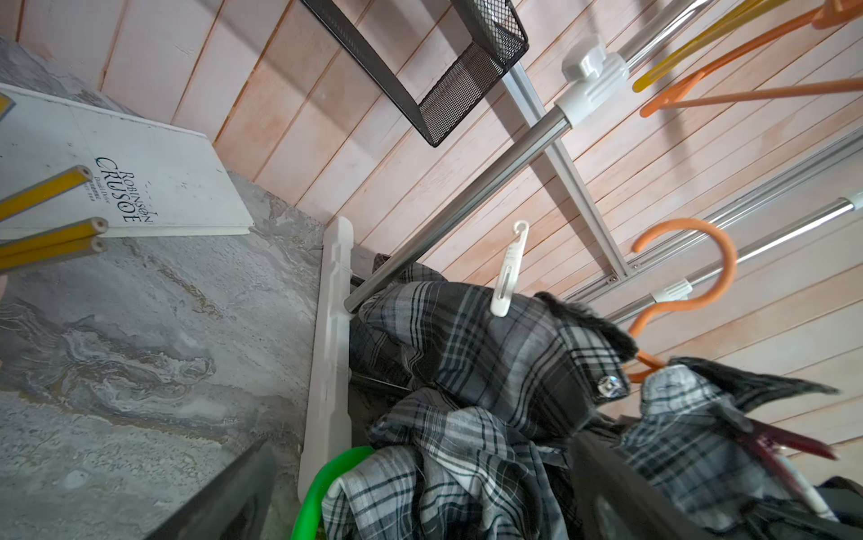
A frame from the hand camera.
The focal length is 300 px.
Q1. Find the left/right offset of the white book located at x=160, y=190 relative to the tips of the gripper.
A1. Estimate: 285 mm left.

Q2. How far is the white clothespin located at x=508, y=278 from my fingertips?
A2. About 153 mm.

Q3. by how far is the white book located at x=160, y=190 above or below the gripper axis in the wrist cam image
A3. Just 19 mm up.

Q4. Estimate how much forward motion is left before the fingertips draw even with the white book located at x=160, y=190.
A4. 270 mm.

